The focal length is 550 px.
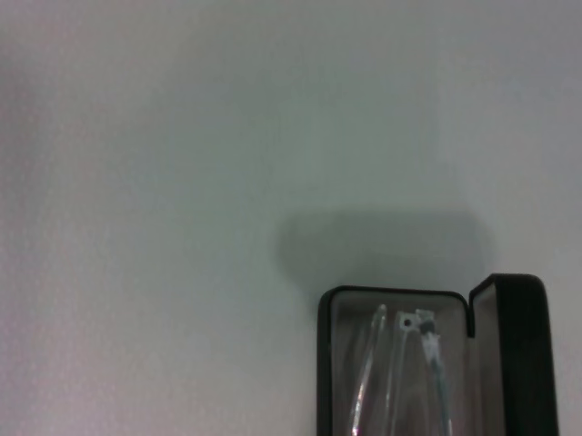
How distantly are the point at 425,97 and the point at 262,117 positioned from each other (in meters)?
0.081

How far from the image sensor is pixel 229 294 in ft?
0.769

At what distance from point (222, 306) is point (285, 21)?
14.0 centimetres

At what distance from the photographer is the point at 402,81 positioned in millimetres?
268

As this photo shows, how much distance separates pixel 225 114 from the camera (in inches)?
9.89

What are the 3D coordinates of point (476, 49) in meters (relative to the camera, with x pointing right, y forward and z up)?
(0.091, 0.281, 0.086)

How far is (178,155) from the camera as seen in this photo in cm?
24.4

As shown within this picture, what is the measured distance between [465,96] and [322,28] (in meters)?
0.078

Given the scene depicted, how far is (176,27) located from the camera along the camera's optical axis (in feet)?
0.852

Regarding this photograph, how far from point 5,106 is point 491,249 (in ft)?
0.746

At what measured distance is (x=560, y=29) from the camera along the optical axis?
11.51 inches

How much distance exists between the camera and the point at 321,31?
0.880 feet

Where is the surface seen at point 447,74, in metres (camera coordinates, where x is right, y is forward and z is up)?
(0.075, 0.275, 0.072)

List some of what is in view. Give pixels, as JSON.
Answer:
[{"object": "case", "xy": [509, 364]}, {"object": "glasses", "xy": [431, 345]}]

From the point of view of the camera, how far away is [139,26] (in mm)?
258
